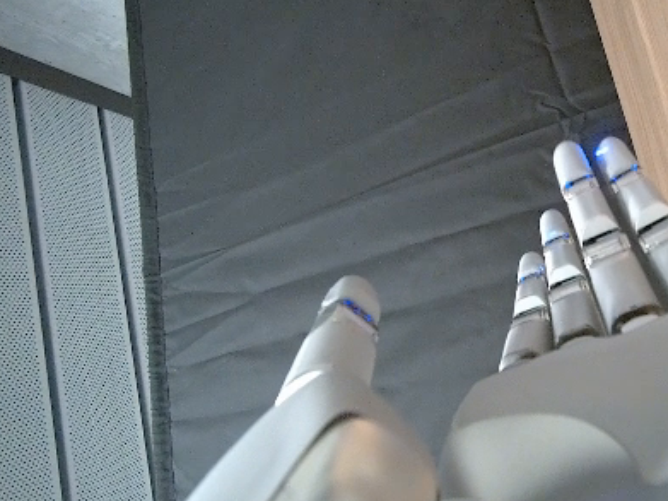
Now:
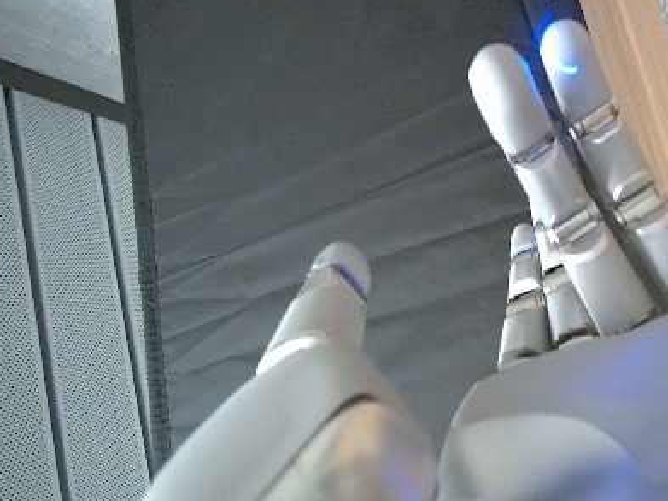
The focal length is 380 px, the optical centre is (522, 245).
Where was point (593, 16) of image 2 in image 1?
[603, 12]
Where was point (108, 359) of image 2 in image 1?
[110, 352]
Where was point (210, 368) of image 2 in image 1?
[213, 362]
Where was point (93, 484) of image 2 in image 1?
[93, 477]
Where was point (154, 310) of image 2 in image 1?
[157, 303]
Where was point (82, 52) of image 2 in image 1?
[90, 44]
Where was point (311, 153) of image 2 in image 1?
[317, 148]
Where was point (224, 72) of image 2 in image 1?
[231, 66]
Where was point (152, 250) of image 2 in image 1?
[156, 243]
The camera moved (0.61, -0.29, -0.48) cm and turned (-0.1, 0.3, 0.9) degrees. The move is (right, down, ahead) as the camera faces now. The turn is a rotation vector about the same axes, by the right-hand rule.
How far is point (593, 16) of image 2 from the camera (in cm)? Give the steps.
In image 1: (603, 12)
Lens distortion: small, but non-square pixels can throw off triangulation
Depth by eye: about 49.9 cm
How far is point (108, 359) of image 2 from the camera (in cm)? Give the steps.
In image 1: (110, 352)
Lens distortion: small, but non-square pixels can throw off triangulation
Depth by eye: about 121.1 cm
